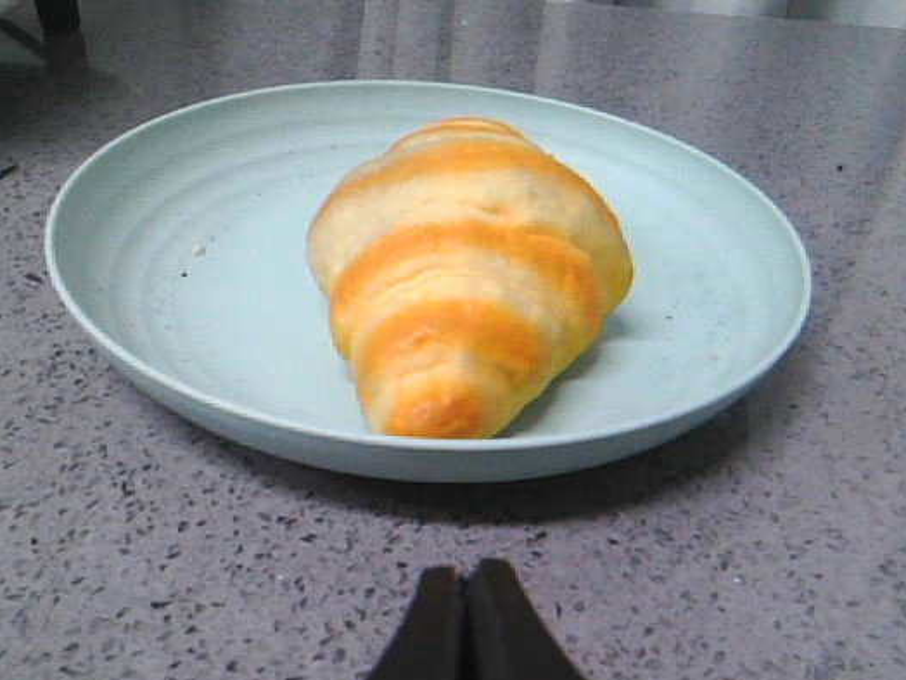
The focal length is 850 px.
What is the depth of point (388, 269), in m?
0.193
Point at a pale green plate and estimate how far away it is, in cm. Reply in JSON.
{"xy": [142, 260], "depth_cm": 24.0}
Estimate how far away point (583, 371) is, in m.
0.224
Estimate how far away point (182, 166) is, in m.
0.262
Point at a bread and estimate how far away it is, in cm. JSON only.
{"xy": [459, 270], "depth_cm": 18.8}
